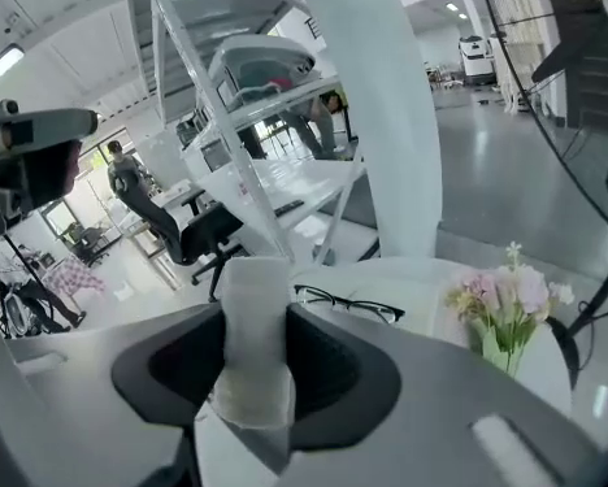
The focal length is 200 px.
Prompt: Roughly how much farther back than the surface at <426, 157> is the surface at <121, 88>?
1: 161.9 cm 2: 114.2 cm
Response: 2

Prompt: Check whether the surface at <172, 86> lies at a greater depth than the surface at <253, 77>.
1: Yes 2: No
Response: 1

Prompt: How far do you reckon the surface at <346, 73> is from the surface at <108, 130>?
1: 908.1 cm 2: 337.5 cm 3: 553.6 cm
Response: 3

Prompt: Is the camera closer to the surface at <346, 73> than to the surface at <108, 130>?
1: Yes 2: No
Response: 1

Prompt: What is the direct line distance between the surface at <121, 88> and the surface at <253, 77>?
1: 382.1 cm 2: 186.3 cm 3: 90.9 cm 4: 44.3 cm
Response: 1

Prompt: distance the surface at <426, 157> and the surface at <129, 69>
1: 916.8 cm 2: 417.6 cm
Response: 2

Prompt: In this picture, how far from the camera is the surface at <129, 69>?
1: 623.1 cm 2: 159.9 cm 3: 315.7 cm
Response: 2

